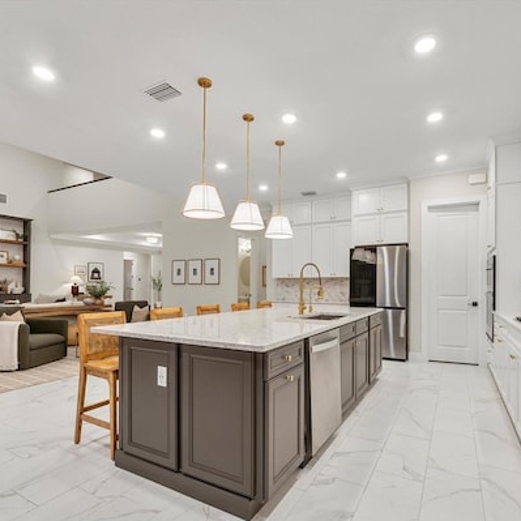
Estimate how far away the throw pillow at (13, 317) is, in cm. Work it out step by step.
Opposite edges: (0, 318), (24, 320)
True size ≈ 36.0 cm
Size in pixels = √((24 − 0)² + (320 − 318)²) = 24 px
Focal length ≈ 340 px
Depth = focal length × true size / size in pixels = 340 × 36.0 / 24 = 510.0 cm
